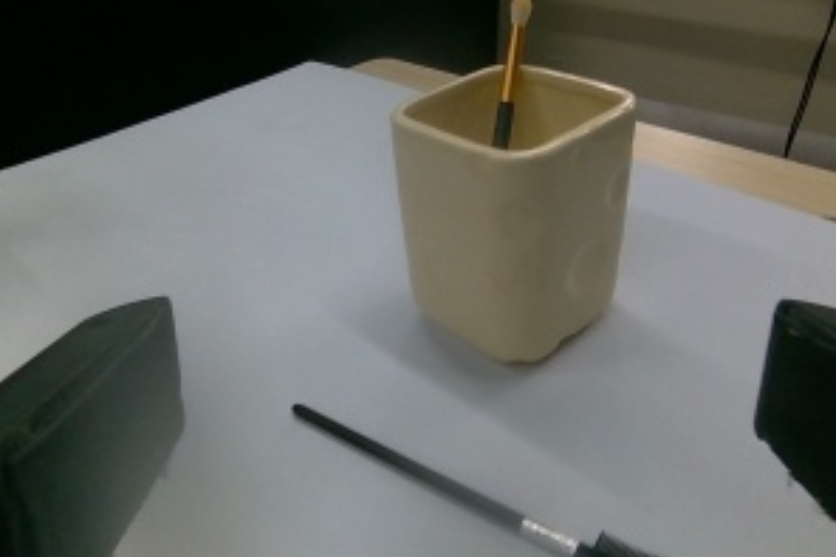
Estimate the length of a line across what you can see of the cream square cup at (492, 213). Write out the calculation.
True size ~ 9.7 cm
Endpoints: (402, 213), (625, 213)
Size in the image = 625 - 402 = 223 px
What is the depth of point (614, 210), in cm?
26.2
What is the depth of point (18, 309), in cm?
36.6
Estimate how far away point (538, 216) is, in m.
0.23
